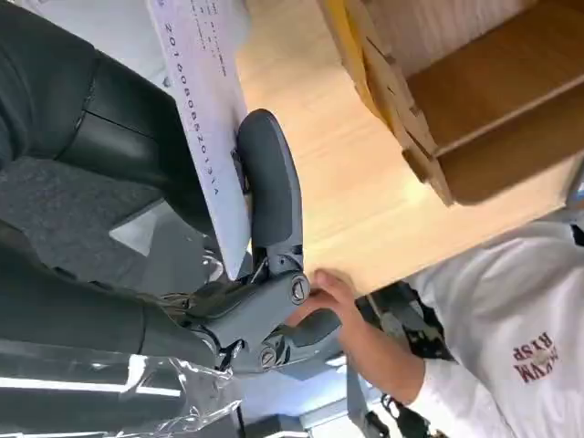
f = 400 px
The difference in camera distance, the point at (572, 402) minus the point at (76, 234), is -794 mm.
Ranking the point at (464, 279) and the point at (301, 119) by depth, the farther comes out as the point at (464, 279).
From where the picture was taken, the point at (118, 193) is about 1307 mm away.
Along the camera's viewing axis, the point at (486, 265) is 816 mm out.
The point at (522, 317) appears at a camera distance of 707 mm.
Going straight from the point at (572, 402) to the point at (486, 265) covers 276 mm.
